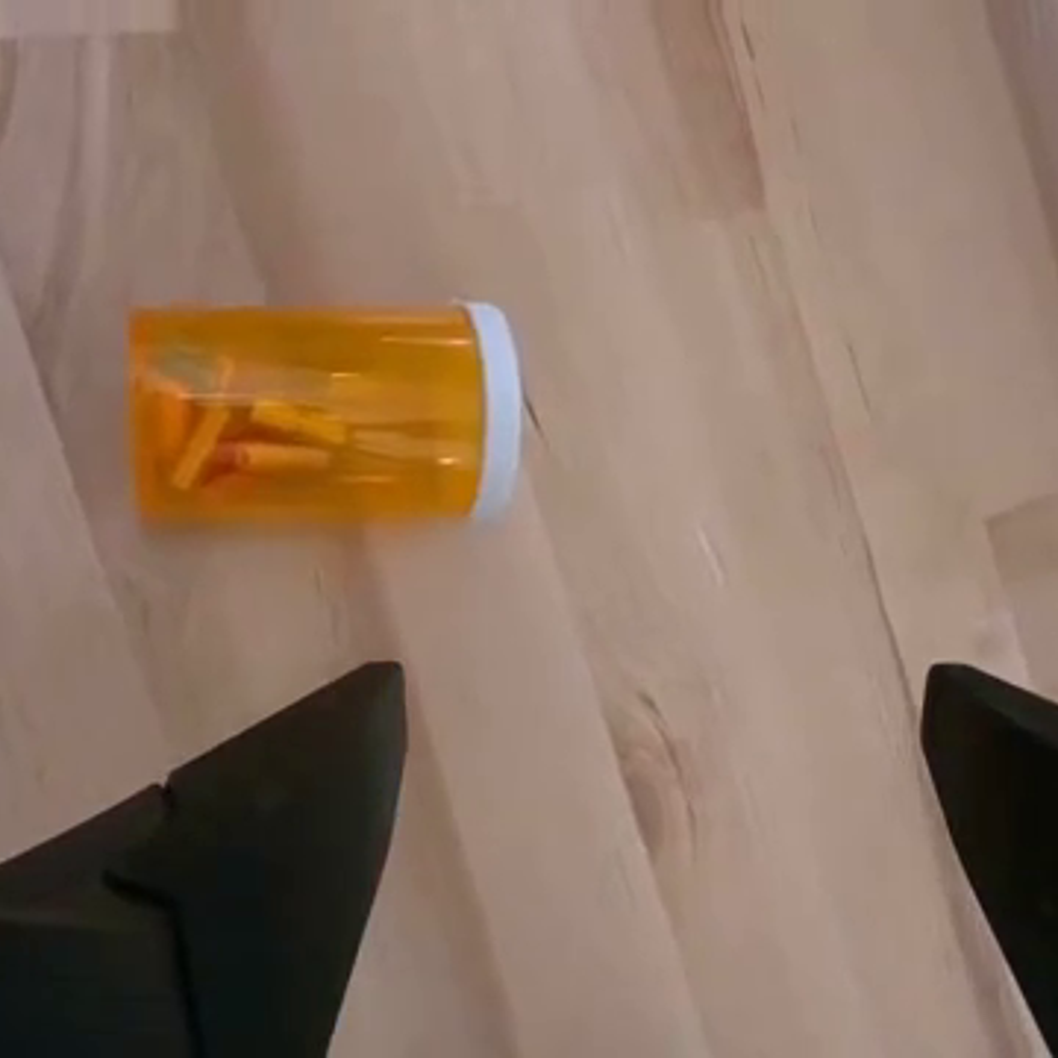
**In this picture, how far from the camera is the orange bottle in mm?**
177

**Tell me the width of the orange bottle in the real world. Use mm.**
40

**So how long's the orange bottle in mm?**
70

